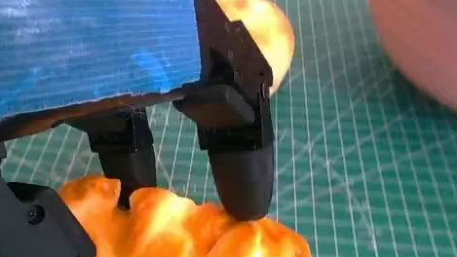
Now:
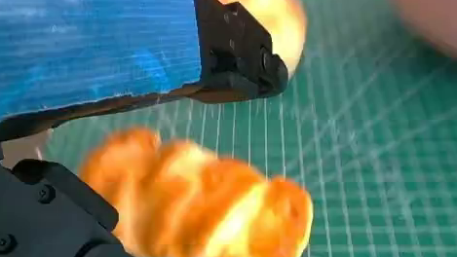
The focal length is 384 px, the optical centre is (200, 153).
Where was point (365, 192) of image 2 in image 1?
[336, 221]
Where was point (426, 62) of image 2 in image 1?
[404, 99]
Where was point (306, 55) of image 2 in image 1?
[290, 73]
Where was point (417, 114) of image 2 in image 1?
[392, 149]
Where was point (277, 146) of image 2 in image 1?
hidden
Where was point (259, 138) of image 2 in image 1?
hidden
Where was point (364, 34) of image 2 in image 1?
[349, 62]
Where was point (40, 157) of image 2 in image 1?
out of view
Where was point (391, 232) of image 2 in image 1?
out of view
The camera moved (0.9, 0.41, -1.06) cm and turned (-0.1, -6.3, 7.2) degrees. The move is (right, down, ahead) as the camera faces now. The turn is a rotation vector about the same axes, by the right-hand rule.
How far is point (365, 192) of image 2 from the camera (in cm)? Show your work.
In image 1: (336, 221)
Lens distortion: small
Corrected for the turn = (336, 221) rotated by (0.1, 6.3, -7.2) degrees = (393, 202)
Shift in x = 393 - 365 = 28 px
Pixels from centre = 393 - 200 = 193 px
Depth = (focal length × move right - pixels from centre × move ahead) / shift = (384 × 0.9 - 193 × (-1.06)) / 28 = (345.6 - (-204.58)) / 28 = 550.18 / 28 = 19.6 cm
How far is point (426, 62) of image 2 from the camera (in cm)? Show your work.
In image 1: (404, 99)
Lens distortion: small
Corrected for the turn = (404, 99) rotated by (0.1, 6.3, -7.2) degrees = (452, 65)
Shift in x = 452 - 426 = 26 px
Pixels from centre = 452 - 200 = 252 px
Depth = (focal length × move right - pixels from centre × move ahead) / shift = (384 × 0.9 - 252 × (-1.06)) / 26 = (345.6 - (-267.12)) / 26 = 612.72 / 26 = 23.6 cm
